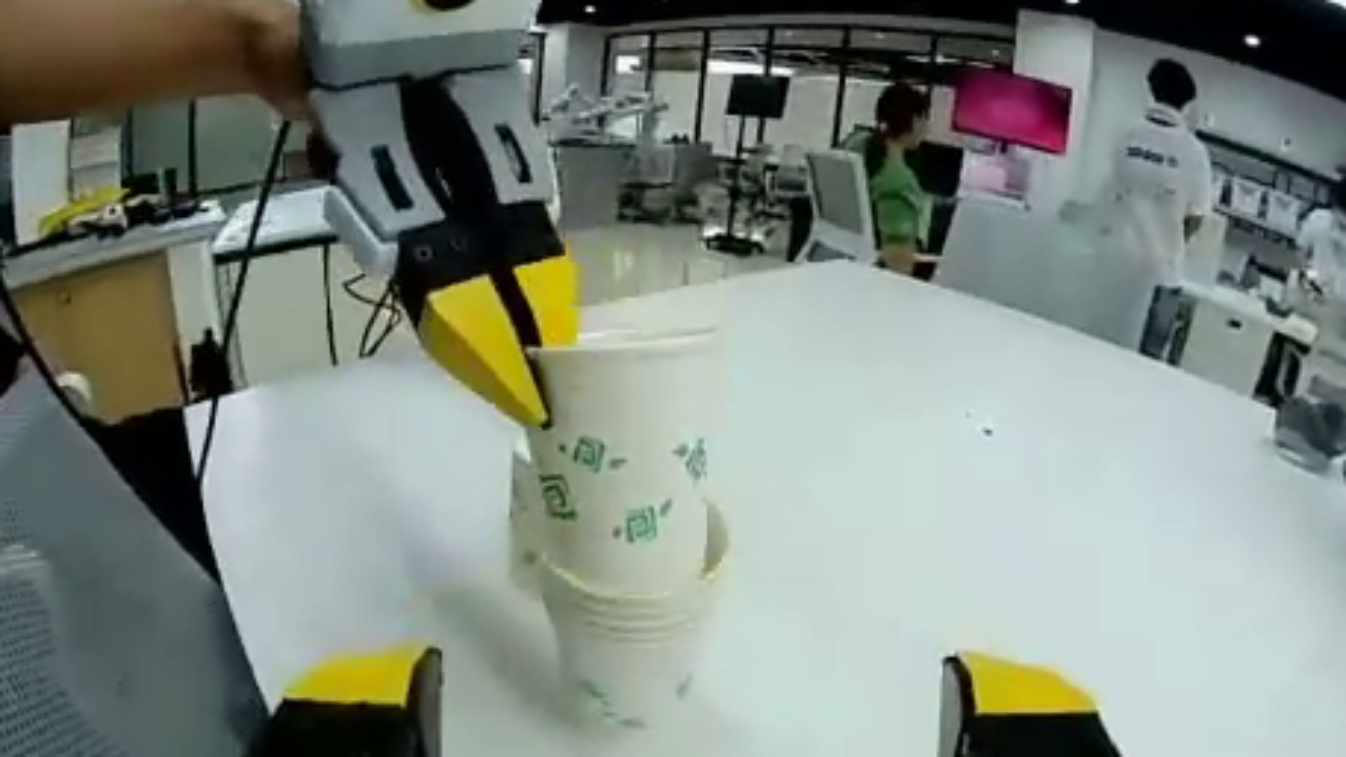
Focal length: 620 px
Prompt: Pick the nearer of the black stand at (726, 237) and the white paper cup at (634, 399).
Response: I'd say the white paper cup.

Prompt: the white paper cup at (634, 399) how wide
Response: The white paper cup at (634, 399): about 5.7 centimeters.

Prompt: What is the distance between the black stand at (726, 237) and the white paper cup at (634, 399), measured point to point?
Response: Straight line: 485.4 centimeters.

